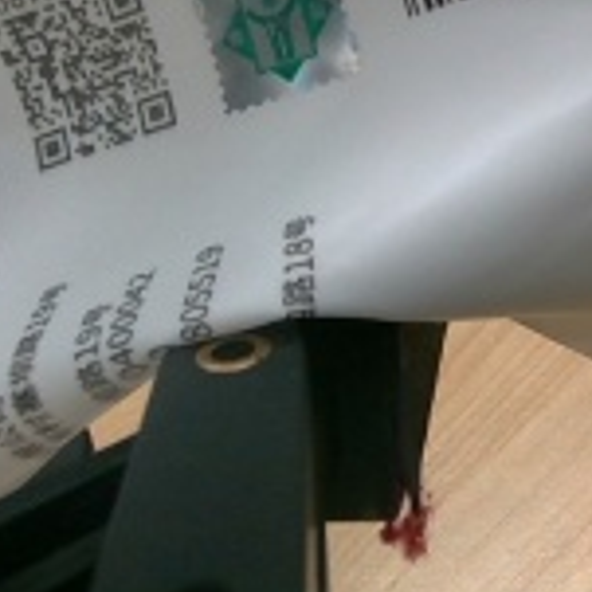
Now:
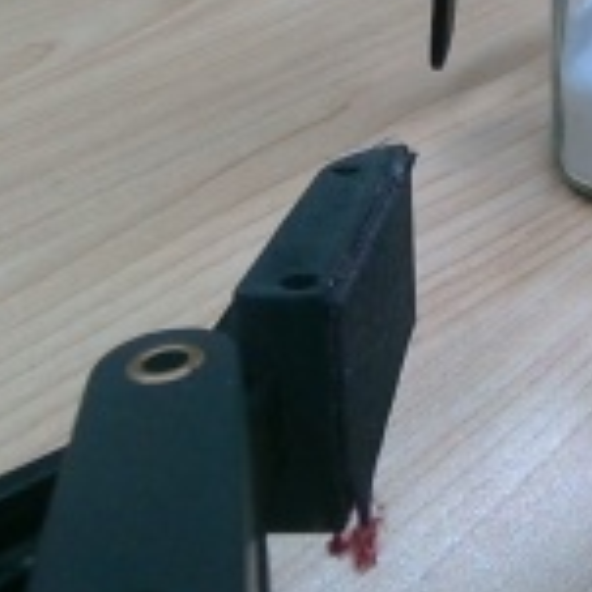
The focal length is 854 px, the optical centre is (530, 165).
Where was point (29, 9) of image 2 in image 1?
out of view
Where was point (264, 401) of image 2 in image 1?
on the gripper
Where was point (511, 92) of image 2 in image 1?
out of view
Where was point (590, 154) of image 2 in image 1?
out of view
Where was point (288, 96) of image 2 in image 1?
out of view
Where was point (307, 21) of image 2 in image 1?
out of view
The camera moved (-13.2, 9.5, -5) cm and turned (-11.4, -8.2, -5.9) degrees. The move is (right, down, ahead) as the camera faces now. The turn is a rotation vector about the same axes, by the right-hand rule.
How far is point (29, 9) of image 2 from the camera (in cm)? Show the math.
In image 1: out of view, so can't triangulate
Estimated depth ≈ 28.1 cm
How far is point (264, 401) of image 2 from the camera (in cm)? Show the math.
In image 1: it moves with the camera, so can't triangulate
Estimated depth ≈ 7.1 cm
